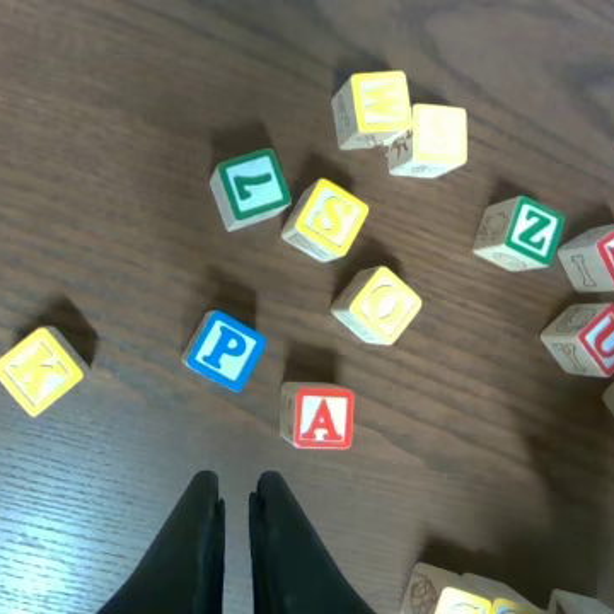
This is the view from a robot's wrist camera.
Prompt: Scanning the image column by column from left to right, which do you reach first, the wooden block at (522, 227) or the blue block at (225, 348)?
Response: the blue block

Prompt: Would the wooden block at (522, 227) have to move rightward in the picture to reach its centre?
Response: no

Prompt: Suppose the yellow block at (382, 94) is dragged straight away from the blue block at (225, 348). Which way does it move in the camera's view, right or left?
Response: right

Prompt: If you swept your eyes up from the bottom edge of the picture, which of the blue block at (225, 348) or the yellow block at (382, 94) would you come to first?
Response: the blue block

